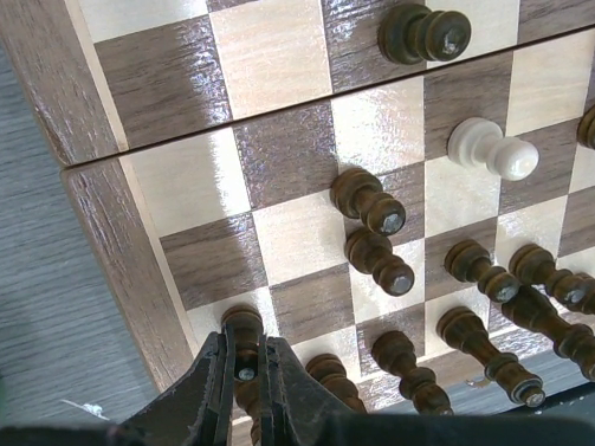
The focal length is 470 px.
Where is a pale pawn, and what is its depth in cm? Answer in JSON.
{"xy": [477, 142], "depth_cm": 14.5}
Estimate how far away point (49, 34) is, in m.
0.113
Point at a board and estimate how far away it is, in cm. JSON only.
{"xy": [122, 76], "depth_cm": 12.2}
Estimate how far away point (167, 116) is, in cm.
12.9
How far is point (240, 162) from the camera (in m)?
0.141
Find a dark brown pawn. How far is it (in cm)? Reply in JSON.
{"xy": [461, 330], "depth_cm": 18.7}
